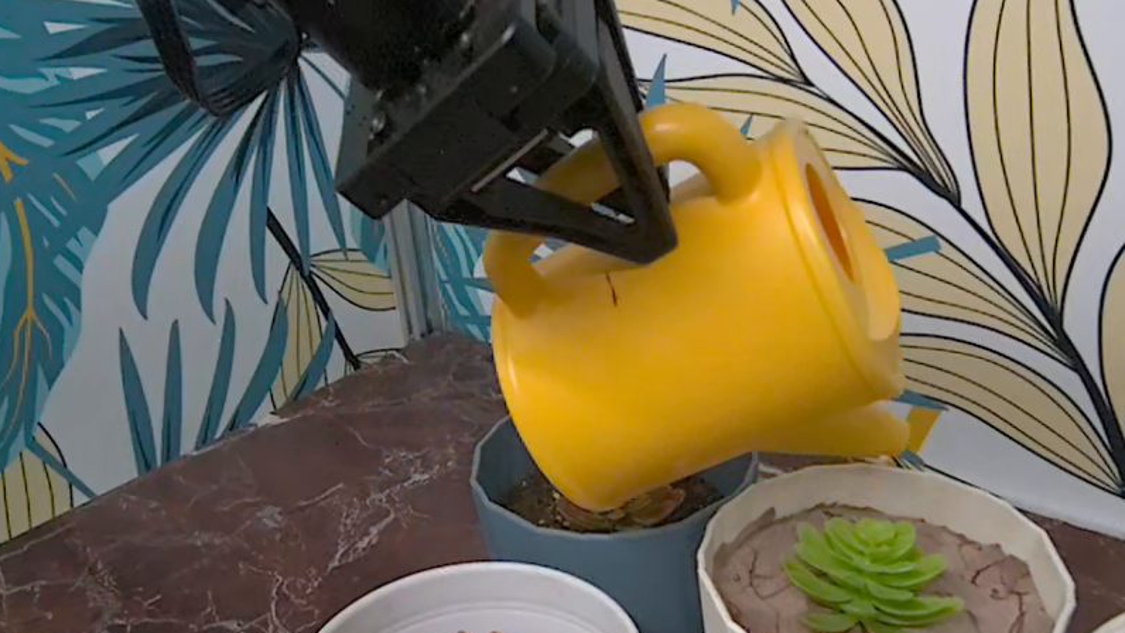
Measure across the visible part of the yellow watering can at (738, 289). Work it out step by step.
Actual span ≈ 14.1 cm
Edge pixels: (492, 333), (890, 263)
Span in pixels = √((890 − 492)² + (333 − 263)²) = 404 px
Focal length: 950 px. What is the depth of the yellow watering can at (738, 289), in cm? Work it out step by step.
Distance = focal length × actual span ÷ span in pixels = 950 × 14.1 ÷ 404 = 33.2 cm
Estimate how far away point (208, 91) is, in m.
0.778
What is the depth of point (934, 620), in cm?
35.5
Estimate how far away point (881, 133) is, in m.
0.616
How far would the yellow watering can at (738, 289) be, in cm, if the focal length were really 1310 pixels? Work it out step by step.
Distance = focal length × actual span ÷ span in pixels = 1310 × 14.1 ÷ 404 = 45.7 cm
